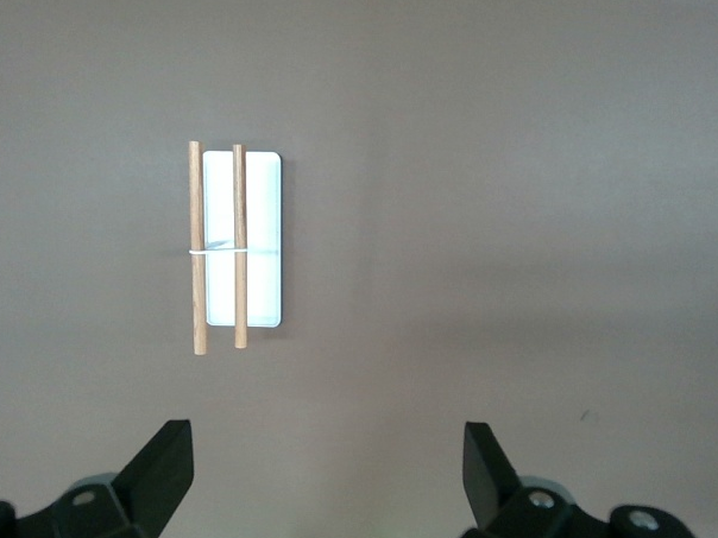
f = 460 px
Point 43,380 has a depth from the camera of 67.0 cm.
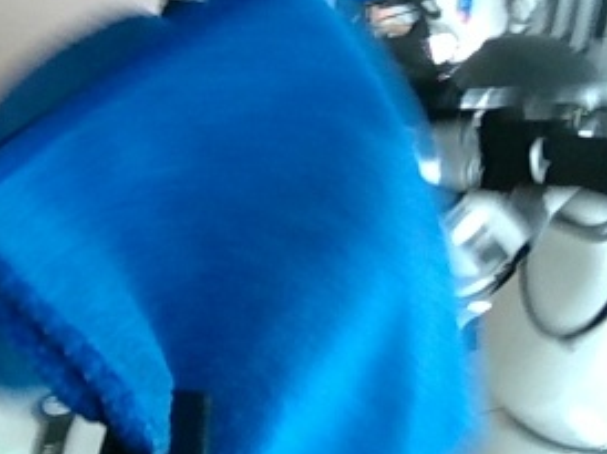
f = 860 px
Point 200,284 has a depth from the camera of 17.7 cm.
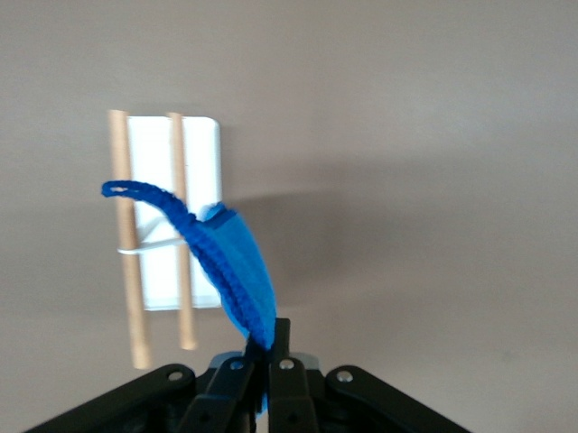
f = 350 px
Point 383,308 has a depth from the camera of 50.4 cm.
